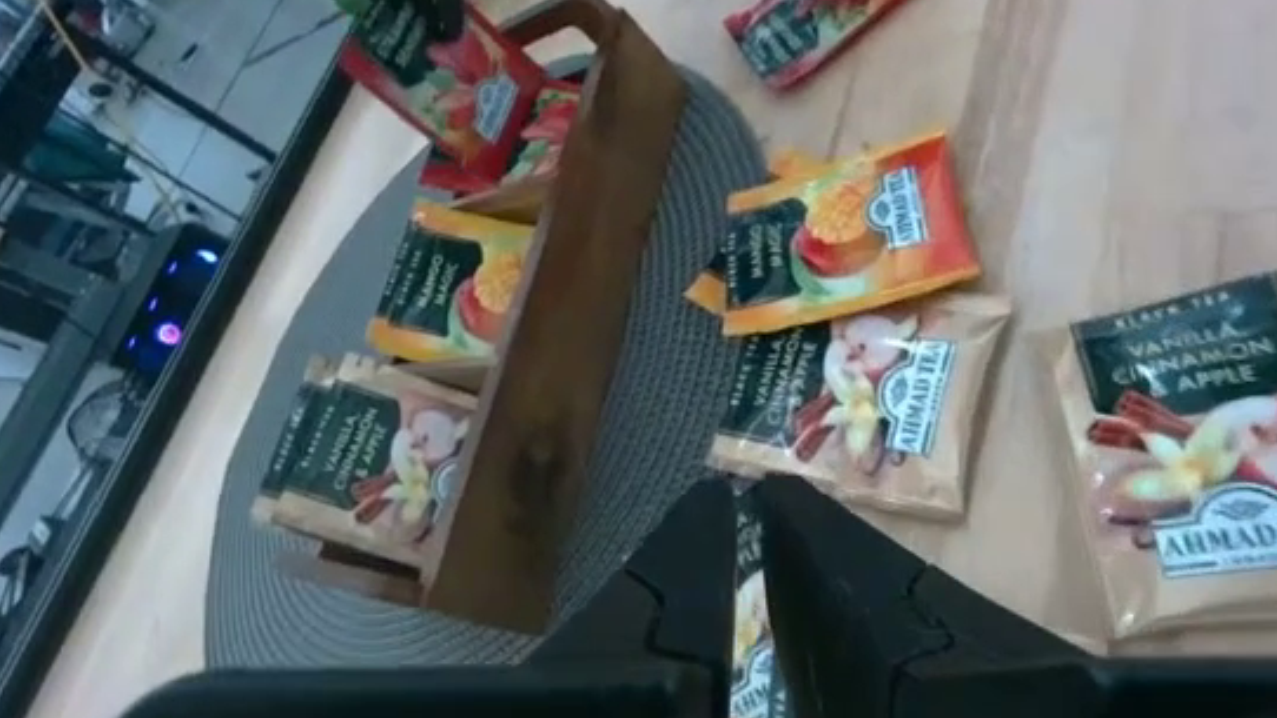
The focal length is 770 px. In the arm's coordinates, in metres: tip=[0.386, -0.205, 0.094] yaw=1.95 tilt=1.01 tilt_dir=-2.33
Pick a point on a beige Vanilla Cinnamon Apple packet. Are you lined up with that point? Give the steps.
Beige Vanilla Cinnamon Apple packet: pixel (1235, 410)
Where the gripper would land if it went straight down: (949, 617)
Error right in the image ~ 0.069 m
Error up in the image ~ 0.034 m
Image right, in the arm's axes = (cos(yaw), sin(yaw)) = (cos(1.95), sin(1.95)) = (-0.370, 0.929)
Image up, in the arm's axes = (-sin(yaw), cos(yaw)) = (-0.929, -0.370)
Move = error right * image right + error up * image up = 0.069 * (-0.370, 0.929) + 0.034 * (-0.929, -0.370) = (-0.057, 0.052) m
Target = tip + move = (0.386, -0.205) + (-0.057, 0.052) = (0.329, -0.153) m
Length of the move = sqrt((-0.057)**2 + 0.052**2) = 0.077 m
Lined up (within 0.02 m)? 0.077 >= 0.02, so no
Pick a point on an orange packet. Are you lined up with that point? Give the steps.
Orange packet: pixel (847, 243)
Where the gripper would land if it went straight down: (949, 617)
Error right in the image ~ -0.008 m
Error up in the image ~ 0.110 m
Image right, in the arm's axes = (cos(yaw), sin(yaw)) = (cos(1.95), sin(1.95)) = (-0.370, 0.929)
Image up, in the arm's axes = (-sin(yaw), cos(yaw)) = (-0.929, -0.370)
Move = error right * image right + error up * image up = -0.008 * (-0.370, 0.929) + 0.110 * (-0.929, -0.370) = (-0.099, -0.048) m
Target = tip + move = (0.386, -0.205) + (-0.099, -0.048) = (0.287, -0.253) m
Length of the move = sqrt((-0.099)**2 + (-0.048)**2) = 0.110 m
Lined up (within 0.02 m)? 0.110 >= 0.02, so no
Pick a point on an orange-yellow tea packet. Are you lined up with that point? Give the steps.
Orange-yellow tea packet: pixel (460, 257)
Where the gripper would land if it went straight down: (949, 617)
Error right in the image ~ -0.159 m
Error up in the image ~ 0.154 m
Image right, in the arm's axes = (cos(yaw), sin(yaw)) = (cos(1.95), sin(1.95)) = (-0.370, 0.929)
Image up, in the arm's axes = (-sin(yaw), cos(yaw)) = (-0.929, -0.370)
Move = error right * image right + error up * image up = -0.159 * (-0.370, 0.929) + 0.154 * (-0.929, -0.370) = (-0.084, -0.205) m
Target = tip + move = (0.386, -0.205) + (-0.084, -0.205) = (0.302, -0.410) m
Length of the move = sqrt((-0.084)**2 + (-0.205)**2) = 0.222 m
Lined up (within 0.02 m)? 0.222 >= 0.02, so no
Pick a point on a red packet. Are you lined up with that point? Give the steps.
Red packet: pixel (460, 85)
Where the gripper would land if it went straight down: (949, 617)
Error right in the image ~ -0.138 m
Error up in the image ~ 0.212 m
Image right, in the arm's axes = (cos(yaw), sin(yaw)) = (cos(1.95), sin(1.95)) = (-0.370, 0.929)
Image up, in the arm's axes = (-sin(yaw), cos(yaw)) = (-0.929, -0.370)
Move = error right * image right + error up * image up = -0.138 * (-0.370, 0.929) + 0.212 * (-0.929, -0.370) = (-0.146, -0.207) m
Target = tip + move = (0.386, -0.205) + (-0.146, -0.207) = (0.240, -0.412) m
Length of the move = sqrt((-0.146)**2 + (-0.207)**2) = 0.253 m
Lined up (within 0.02 m)? 0.253 >= 0.02, so no
